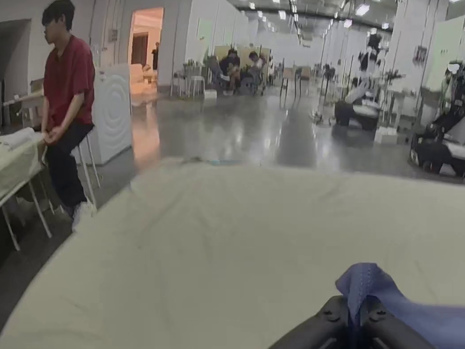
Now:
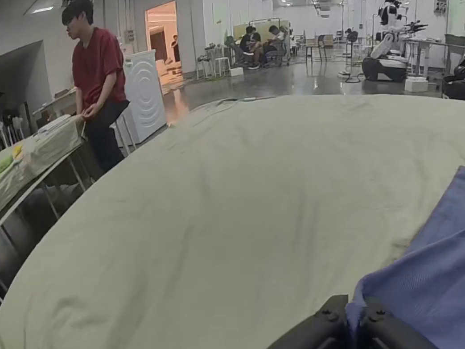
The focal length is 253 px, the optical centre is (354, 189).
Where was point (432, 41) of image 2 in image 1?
[407, 93]
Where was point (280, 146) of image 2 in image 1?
[241, 260]
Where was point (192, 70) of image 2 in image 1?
[167, 84]
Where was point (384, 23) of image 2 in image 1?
[363, 69]
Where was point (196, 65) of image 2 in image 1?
[172, 79]
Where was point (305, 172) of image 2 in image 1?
[267, 309]
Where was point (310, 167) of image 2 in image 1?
[273, 301]
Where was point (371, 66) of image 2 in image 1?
[344, 110]
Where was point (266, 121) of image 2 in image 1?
[229, 208]
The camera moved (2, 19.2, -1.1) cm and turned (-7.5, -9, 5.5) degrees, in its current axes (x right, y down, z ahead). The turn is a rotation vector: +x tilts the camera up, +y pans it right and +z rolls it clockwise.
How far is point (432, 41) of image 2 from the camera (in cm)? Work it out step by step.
Same point in image 1: (407, 93)
Lens distortion: too large to triangulate
Depth ≈ 332.1 cm
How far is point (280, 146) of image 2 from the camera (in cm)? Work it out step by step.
Same point in image 1: (241, 260)
Lens distortion: too large to triangulate
Depth ≈ 53.2 cm
